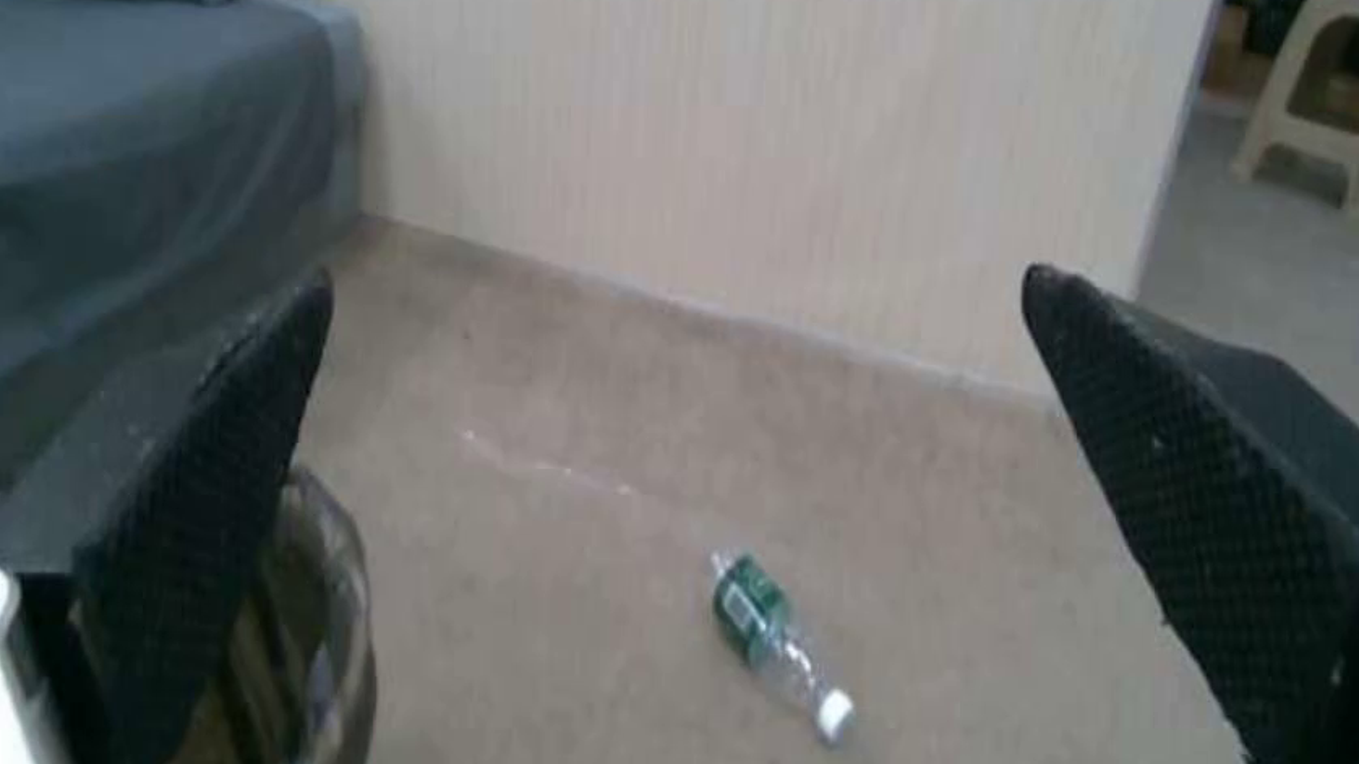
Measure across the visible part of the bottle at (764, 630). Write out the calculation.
Real span ≈ 20.2 cm
Opposite edges: (715, 553), (835, 743)
Span in the image = √((835 - 715)² + (743 - 553)²) = 225 px
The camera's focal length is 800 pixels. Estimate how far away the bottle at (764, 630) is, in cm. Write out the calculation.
Depth = focal length × real span / span in the image = 800 × 20.2 / 225 = 71.8 cm
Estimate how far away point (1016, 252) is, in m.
1.120
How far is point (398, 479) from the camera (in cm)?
89.0
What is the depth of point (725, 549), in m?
0.854
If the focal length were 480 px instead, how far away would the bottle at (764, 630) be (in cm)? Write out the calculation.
Depth = focal length × real span / span in the image = 480 × 20.2 / 225 = 43.1 cm
